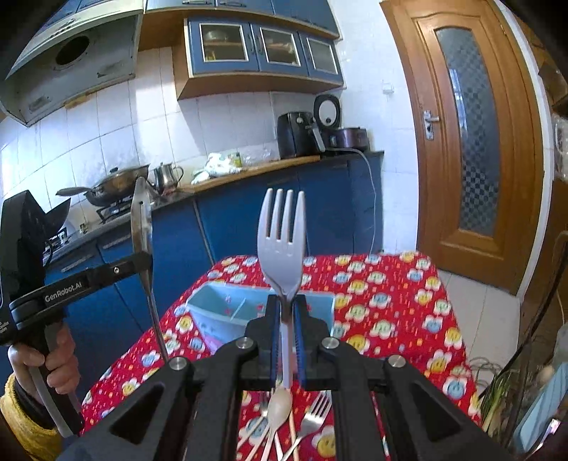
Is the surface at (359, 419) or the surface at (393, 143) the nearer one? the surface at (359, 419)
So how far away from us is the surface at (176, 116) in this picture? around 95.1cm
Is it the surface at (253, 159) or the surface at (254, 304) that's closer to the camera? the surface at (254, 304)
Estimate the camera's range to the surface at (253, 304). around 29.8cm
